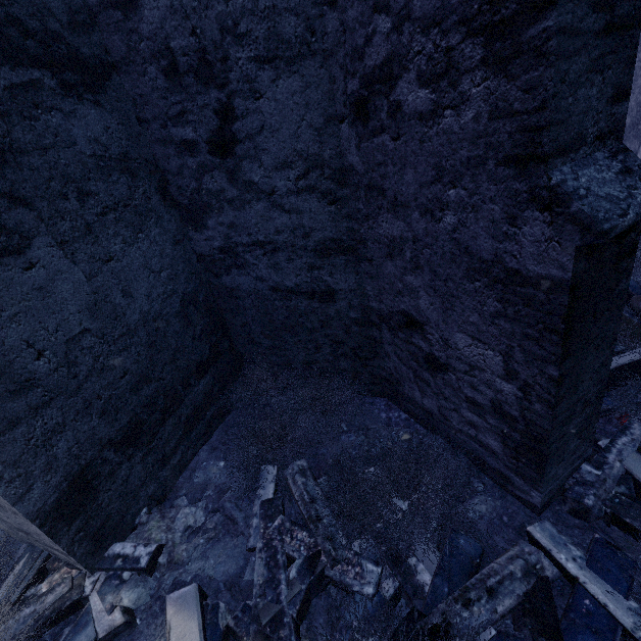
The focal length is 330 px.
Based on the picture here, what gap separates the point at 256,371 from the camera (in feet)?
14.1

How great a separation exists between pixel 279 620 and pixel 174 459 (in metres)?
1.82

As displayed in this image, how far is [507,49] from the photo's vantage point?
140 centimetres

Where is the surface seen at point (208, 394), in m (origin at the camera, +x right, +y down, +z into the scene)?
(-1.30, 0.86, 3.79)

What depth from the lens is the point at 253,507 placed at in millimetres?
2816

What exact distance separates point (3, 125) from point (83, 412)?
206 cm

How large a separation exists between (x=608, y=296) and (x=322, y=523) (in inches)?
92.6

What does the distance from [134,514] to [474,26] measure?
4.12 meters

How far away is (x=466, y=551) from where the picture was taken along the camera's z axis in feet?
7.11

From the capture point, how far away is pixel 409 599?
2.02 metres

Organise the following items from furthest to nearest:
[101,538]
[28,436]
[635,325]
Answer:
[635,325], [101,538], [28,436]

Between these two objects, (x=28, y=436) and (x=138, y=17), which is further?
(x=138, y=17)

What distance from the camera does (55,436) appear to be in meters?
2.37

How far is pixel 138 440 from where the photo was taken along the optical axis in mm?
2965

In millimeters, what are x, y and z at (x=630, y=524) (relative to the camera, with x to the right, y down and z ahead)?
(2033, 1337, 2139)

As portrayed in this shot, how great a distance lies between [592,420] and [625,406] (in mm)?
985

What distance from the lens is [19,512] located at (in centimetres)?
217

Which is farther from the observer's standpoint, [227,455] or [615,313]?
[227,455]

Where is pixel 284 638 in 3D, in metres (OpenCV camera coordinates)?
(-0.22, 1.94, 1.98)

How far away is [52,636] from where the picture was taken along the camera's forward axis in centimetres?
236

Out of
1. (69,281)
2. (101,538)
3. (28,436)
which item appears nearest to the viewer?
(28,436)

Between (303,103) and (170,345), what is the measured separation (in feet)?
8.19
